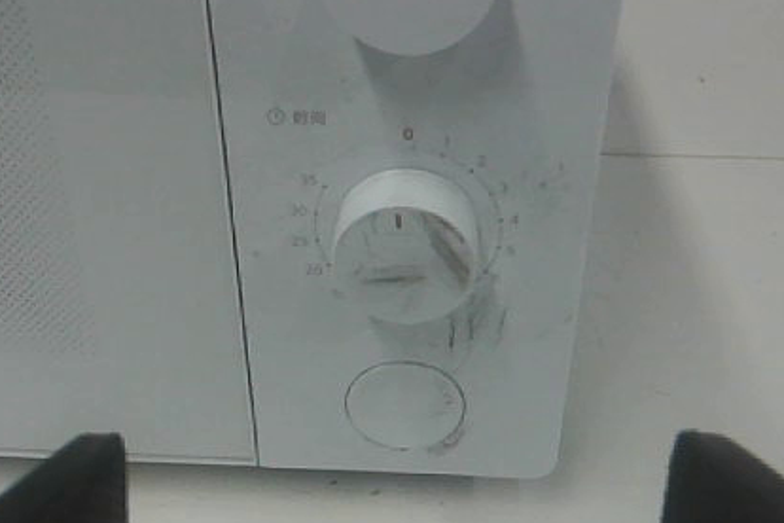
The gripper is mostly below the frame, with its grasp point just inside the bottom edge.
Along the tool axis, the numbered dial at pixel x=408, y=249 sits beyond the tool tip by 11.4cm.
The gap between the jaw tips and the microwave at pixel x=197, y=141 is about 14.0cm.
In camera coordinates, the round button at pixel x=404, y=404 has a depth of 28.1cm.
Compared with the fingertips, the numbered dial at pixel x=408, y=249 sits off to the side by 0.5cm right.
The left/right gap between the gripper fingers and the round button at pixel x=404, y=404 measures 0.5cm right.
